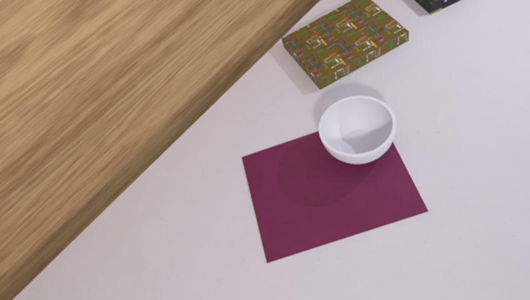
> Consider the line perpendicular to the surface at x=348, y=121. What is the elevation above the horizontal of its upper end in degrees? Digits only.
36
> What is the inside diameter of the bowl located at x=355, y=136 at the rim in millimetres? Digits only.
110
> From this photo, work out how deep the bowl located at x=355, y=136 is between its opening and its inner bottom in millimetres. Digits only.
54
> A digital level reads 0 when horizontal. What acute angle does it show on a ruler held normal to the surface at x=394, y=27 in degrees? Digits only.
90
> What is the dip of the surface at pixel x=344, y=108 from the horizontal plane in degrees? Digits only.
78
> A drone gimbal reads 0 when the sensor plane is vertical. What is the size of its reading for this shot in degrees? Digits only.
53
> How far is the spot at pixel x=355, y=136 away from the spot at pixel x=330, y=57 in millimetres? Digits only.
181
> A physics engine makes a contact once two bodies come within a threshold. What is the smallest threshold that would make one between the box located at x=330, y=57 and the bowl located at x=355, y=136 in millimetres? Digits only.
93
